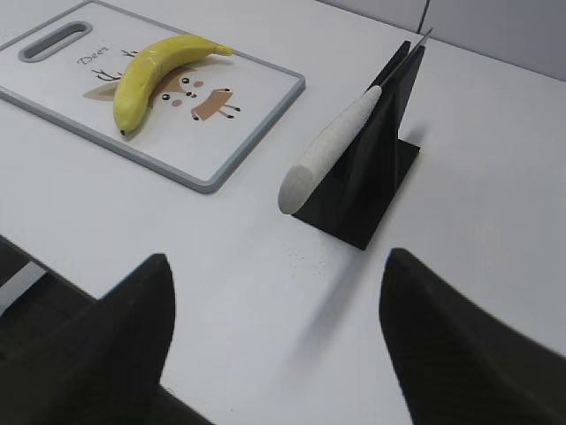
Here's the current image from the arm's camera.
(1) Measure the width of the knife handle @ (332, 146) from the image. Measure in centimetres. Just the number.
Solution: 2.0
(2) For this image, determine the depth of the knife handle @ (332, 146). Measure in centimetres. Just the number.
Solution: 27.5
